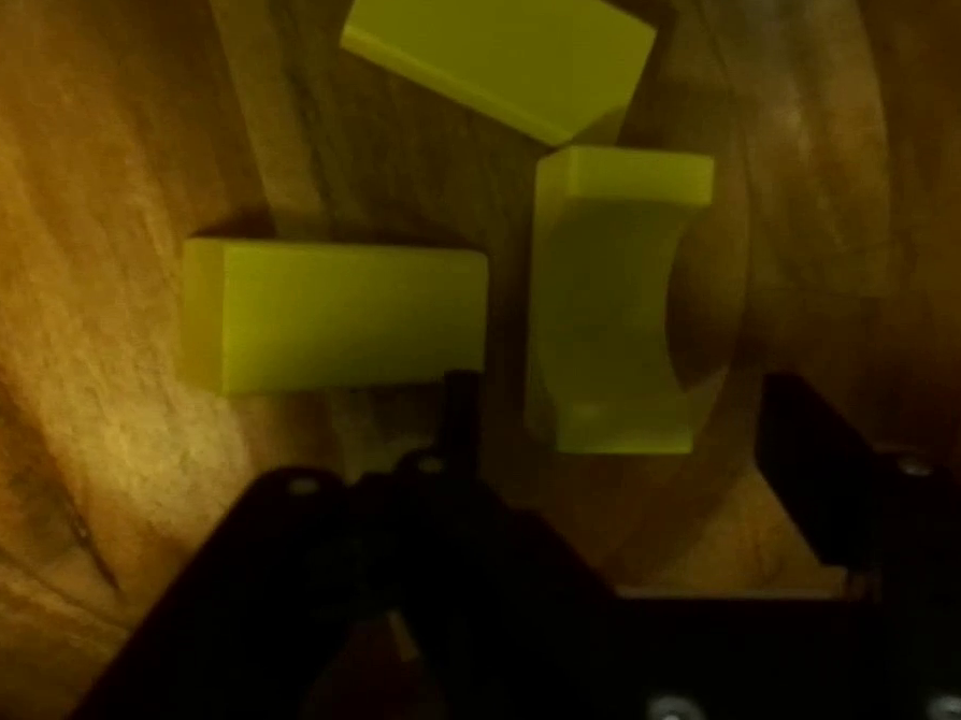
<question>Cutting the photo along a vertical line between the arched block at (598, 291) and the rectangular block at (350, 318), which half, right or left, would the rectangular block at (350, 318) end up in?
Options: right | left</question>
<answer>left</answer>
<question>Of the arched block at (598, 291) or the rectangular block at (350, 318), which would a left-moving sweep hit last?
Options: the arched block | the rectangular block</question>
<answer>the rectangular block</answer>
